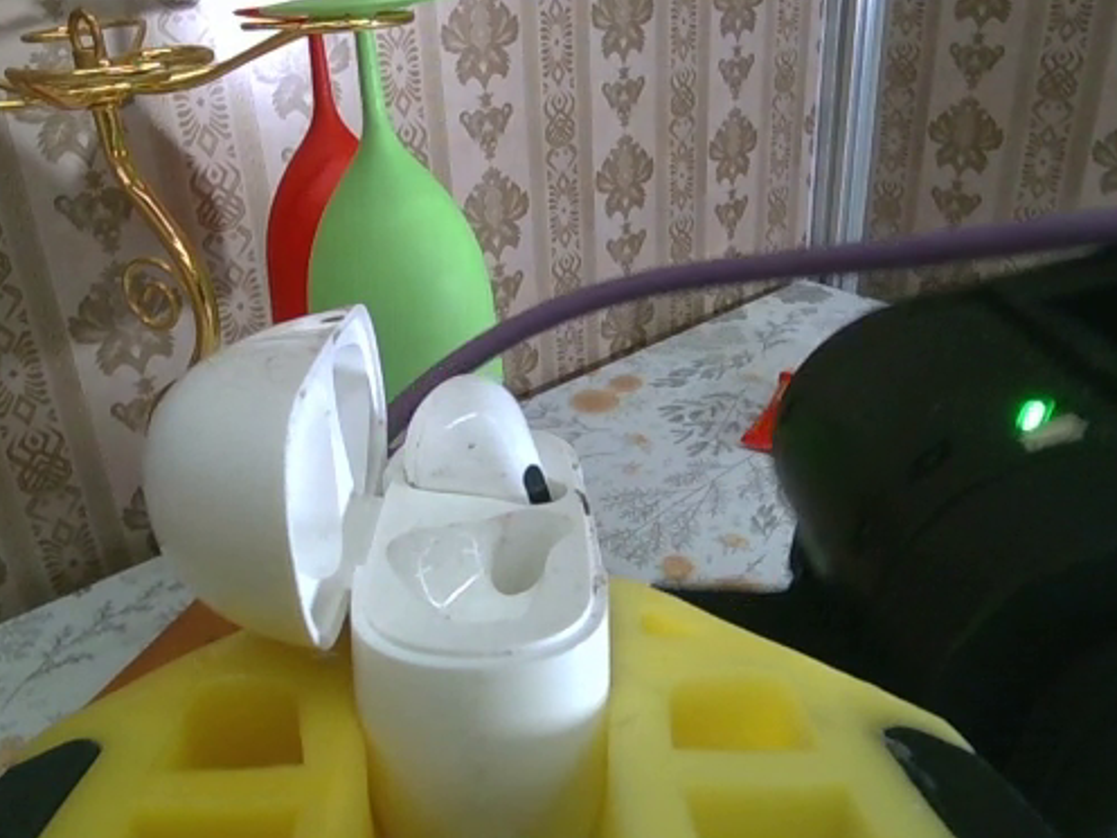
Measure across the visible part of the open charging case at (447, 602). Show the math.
Actual span ~ 4.5 cm
Edges: (237, 342), (597, 788)
Span in the image = sqrt((597 - 237)**2 + (788 - 342)**2) = 573 px
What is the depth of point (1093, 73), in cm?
70.8
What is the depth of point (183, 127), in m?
0.53
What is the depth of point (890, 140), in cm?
87.0
